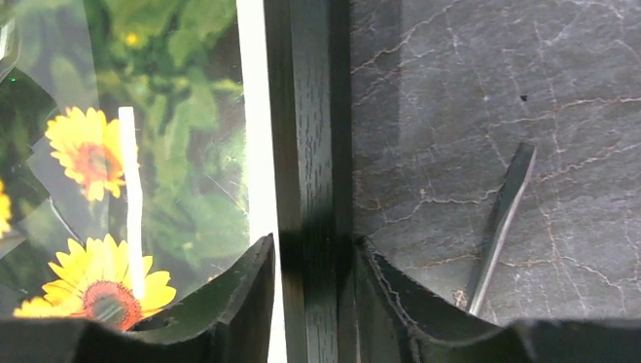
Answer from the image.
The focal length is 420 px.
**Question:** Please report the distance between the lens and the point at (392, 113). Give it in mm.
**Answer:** 142 millimeters

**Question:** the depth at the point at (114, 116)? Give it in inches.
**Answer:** 6.7 inches

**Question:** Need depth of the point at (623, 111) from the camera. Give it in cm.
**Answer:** 12.4 centimeters

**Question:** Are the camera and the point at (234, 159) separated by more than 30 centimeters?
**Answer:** nope

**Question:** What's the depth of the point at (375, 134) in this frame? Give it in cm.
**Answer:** 14.6 centimeters

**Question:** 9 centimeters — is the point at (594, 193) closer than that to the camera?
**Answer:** nope

